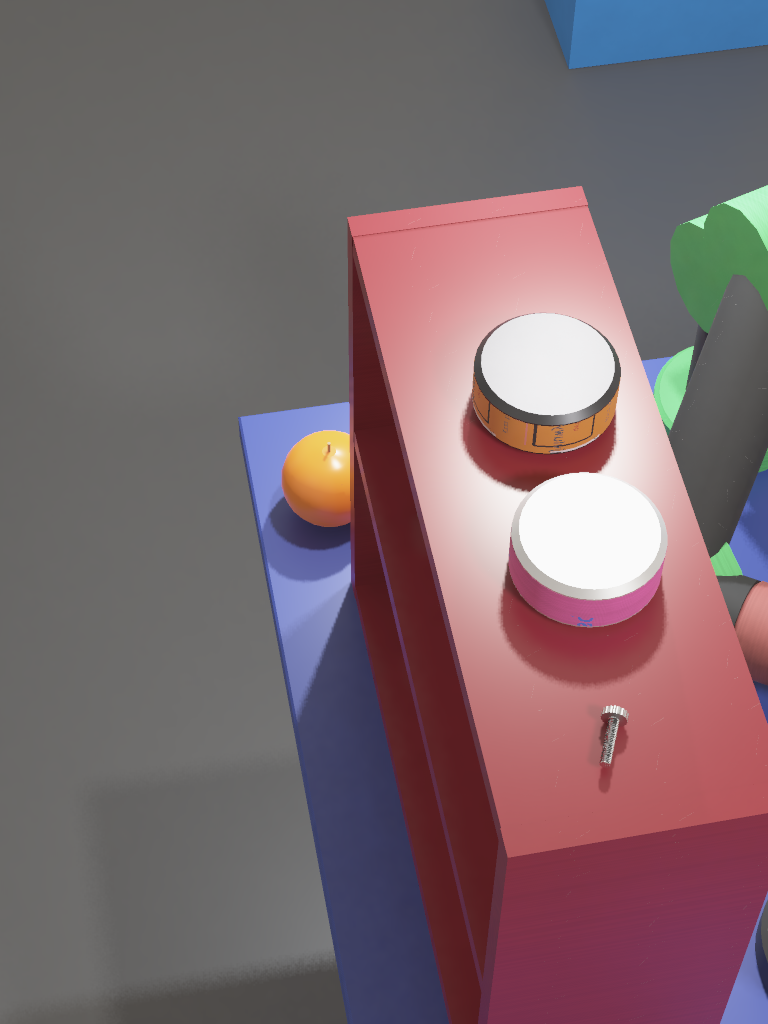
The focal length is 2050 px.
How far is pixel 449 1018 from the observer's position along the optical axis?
1402mm

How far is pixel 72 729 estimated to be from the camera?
90.44 inches

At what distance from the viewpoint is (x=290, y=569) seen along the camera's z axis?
64.18 inches

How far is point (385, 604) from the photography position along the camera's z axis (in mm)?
1591

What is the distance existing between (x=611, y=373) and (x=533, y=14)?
1956mm

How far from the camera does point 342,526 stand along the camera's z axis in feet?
5.432

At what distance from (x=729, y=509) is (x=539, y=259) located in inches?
12.65

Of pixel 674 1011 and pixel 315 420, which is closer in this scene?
pixel 674 1011

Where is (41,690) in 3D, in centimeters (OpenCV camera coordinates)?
(-39.0, 20.3, 232.7)

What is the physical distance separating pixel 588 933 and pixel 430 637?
27.4 centimetres

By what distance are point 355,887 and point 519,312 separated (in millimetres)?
460

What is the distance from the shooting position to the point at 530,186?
2806mm

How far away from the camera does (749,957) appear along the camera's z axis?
56.62 inches

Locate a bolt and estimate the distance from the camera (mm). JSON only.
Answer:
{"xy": [612, 722], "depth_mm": 1067}

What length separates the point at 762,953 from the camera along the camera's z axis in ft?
4.635

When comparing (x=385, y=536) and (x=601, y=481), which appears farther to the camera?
(x=385, y=536)

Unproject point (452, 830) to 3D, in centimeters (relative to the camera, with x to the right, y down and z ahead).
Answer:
(4.2, 19.6, 125.8)

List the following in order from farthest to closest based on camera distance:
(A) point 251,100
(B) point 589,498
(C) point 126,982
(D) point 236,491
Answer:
1. (A) point 251,100
2. (D) point 236,491
3. (C) point 126,982
4. (B) point 589,498
